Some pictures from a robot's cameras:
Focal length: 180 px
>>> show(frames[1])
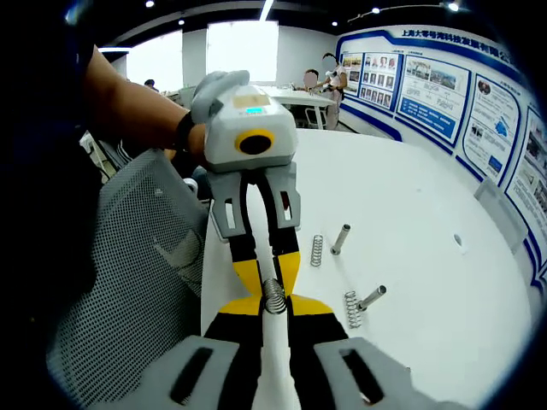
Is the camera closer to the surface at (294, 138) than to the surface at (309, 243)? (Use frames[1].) Yes
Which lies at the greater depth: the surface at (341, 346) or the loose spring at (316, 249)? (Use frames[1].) The loose spring at (316, 249)
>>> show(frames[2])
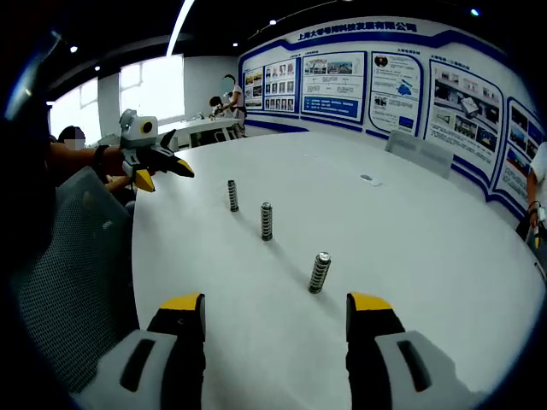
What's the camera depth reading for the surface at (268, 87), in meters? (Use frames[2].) 3.064 metres
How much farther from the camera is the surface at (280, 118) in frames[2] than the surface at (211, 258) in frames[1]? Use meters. 2.875 metres
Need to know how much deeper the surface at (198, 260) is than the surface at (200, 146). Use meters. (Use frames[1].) 0.105 metres
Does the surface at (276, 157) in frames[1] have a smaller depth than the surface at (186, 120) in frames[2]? Yes
